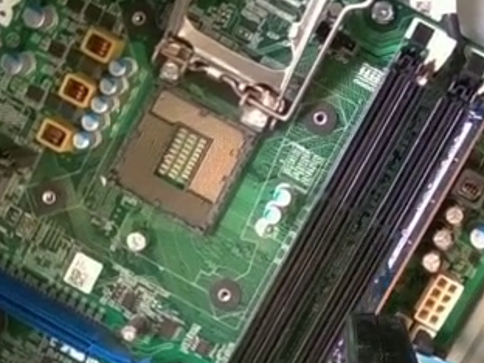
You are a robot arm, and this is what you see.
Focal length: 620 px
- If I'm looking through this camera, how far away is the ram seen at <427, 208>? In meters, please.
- Around 0.188 meters.
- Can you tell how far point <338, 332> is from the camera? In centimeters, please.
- Close to 22.3 centimeters.
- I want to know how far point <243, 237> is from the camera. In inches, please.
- That's 9.1 inches.
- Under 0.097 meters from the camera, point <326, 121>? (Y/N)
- N.
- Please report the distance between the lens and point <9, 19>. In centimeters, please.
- Close to 23.7 centimeters.
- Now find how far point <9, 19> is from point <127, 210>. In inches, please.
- Just about 3.3 inches.
